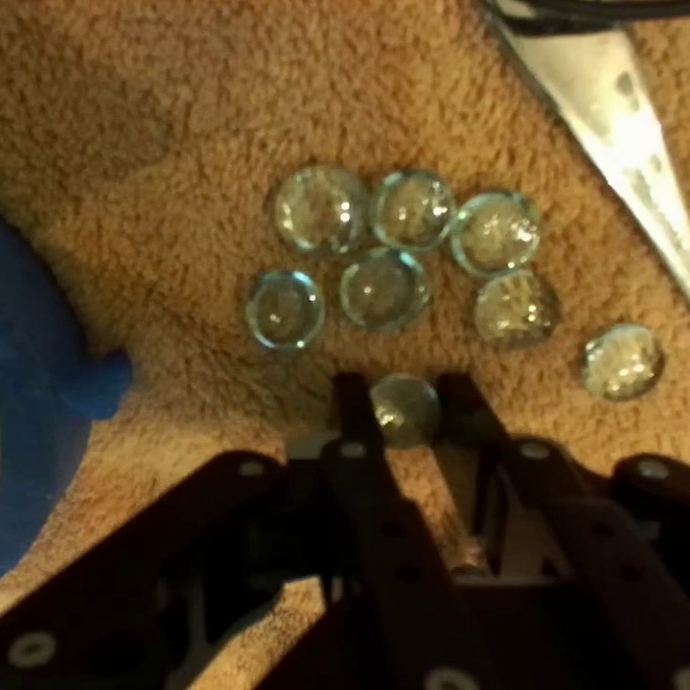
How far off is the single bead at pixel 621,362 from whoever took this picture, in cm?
The camera is 16.3 centimeters from the single bead at pixel 621,362.
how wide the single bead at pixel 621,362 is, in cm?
Approximately 1.8 centimeters.
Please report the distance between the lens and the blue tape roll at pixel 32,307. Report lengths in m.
Somewhere near 0.148 meters.
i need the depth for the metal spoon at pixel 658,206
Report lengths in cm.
Depth: 15.0 centimeters.
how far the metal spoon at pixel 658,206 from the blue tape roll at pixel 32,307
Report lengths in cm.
It comes to 13.4 centimeters.
